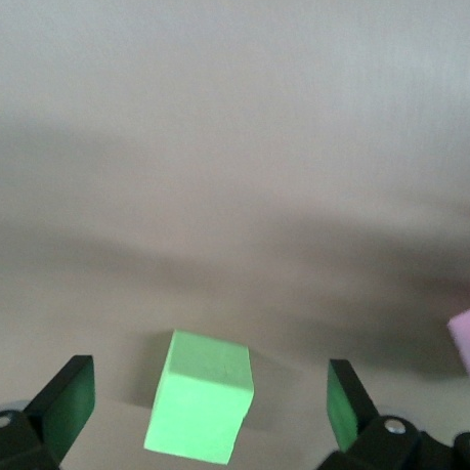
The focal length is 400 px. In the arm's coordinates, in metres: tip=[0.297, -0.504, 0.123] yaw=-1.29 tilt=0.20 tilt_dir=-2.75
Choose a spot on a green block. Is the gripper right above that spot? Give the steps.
Green block: pixel (201, 396)
Going straight down, the gripper lands at: (218, 264)
Gap right in the image ≈ -0.011 m
Gap up in the image ≈ -0.069 m
Image right, in the arm's axes = (cos(yaw), sin(yaw)) = (cos(-1.29), sin(-1.29)) = (0.277, -0.961)
Image up, in the arm's axes = (-sin(yaw), cos(yaw)) = (0.961, 0.277)
Move = gap right · image right + gap up · image up = -0.011 · (0.277, -0.961) + (-0.069) · (0.961, 0.277) = (-0.069, -0.009) m
New position = tip + move = (0.297, -0.504) + (-0.069, -0.009) = (0.228, -0.513) m
Length of the move = √((-0.069)² + (-0.009)²) = 0.070 m
Lined up (within 0.02 m)? 0.070 ≥ 0.02, so no
